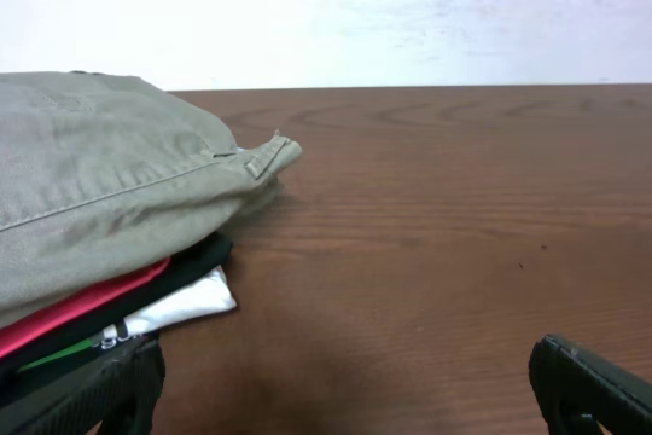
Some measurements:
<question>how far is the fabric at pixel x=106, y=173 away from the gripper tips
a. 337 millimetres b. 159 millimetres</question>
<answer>b.</answer>
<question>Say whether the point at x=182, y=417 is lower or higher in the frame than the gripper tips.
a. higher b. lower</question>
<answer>b.</answer>
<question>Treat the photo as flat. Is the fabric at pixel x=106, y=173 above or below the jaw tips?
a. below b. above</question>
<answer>b.</answer>
